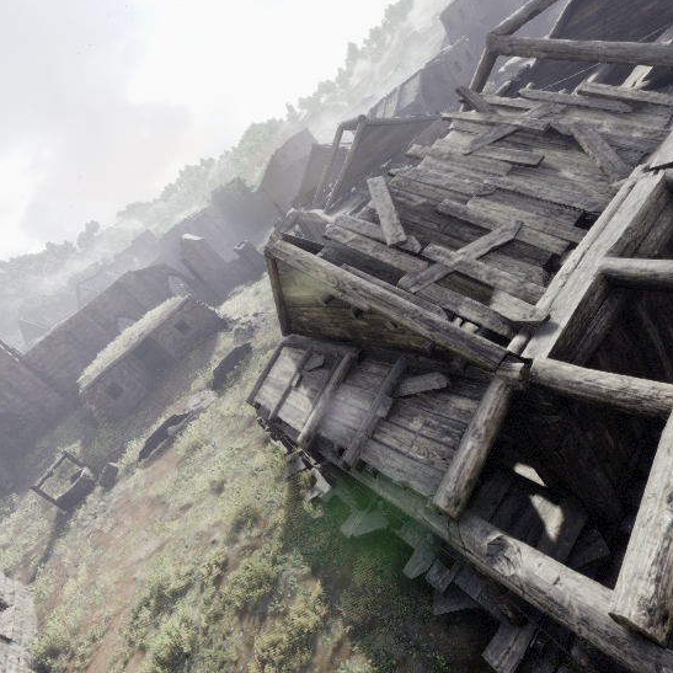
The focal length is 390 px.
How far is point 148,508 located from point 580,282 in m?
16.9

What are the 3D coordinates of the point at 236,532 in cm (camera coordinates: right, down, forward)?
(-316, 616, 1224)

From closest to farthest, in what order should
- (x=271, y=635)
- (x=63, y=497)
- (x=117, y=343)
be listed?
1. (x=271, y=635)
2. (x=63, y=497)
3. (x=117, y=343)

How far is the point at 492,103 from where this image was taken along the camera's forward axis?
10.0 metres

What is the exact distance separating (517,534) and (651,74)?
12215mm

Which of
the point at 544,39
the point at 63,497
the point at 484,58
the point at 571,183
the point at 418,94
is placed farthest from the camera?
the point at 418,94

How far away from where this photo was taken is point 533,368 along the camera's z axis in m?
5.76

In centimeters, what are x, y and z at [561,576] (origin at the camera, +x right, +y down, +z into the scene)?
(245, 262, 438)

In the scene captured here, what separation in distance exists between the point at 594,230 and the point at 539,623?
6.47 metres

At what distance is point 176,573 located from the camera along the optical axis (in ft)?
38.9

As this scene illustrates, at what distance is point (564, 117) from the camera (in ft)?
30.0

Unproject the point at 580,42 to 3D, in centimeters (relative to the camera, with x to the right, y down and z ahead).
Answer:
(619, -750, 1035)

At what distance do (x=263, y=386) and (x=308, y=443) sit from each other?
4.31 metres

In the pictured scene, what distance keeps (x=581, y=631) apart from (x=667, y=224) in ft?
21.1

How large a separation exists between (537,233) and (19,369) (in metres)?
32.0

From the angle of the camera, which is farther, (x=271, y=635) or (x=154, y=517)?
(x=154, y=517)

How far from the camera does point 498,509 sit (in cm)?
785

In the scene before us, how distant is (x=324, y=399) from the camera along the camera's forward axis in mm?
9179

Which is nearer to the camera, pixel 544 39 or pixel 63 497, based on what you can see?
pixel 544 39

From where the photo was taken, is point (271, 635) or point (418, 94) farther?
point (418, 94)

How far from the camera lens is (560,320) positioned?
609 centimetres

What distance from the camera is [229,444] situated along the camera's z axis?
53.9 ft

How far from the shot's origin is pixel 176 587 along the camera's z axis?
11326 mm
